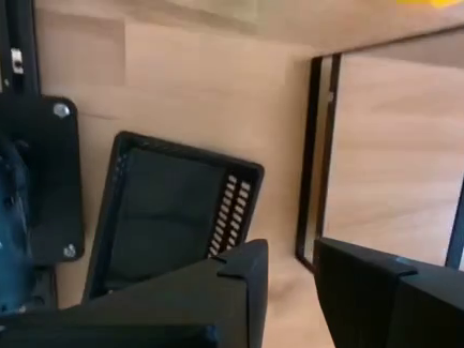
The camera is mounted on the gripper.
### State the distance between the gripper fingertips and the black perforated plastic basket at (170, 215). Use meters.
0.217

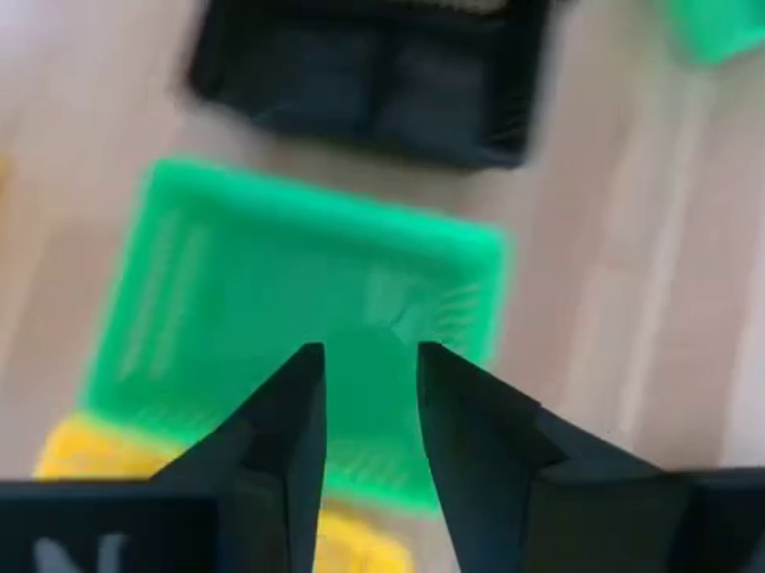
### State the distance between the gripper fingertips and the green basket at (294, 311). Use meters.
0.186

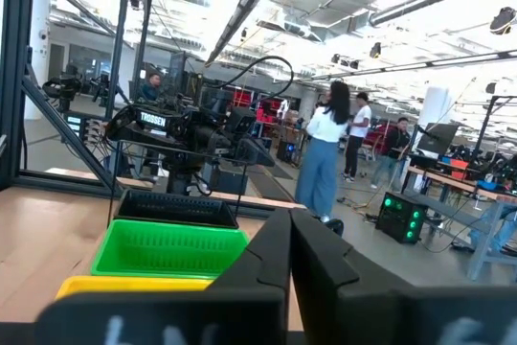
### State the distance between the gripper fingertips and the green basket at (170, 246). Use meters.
0.293

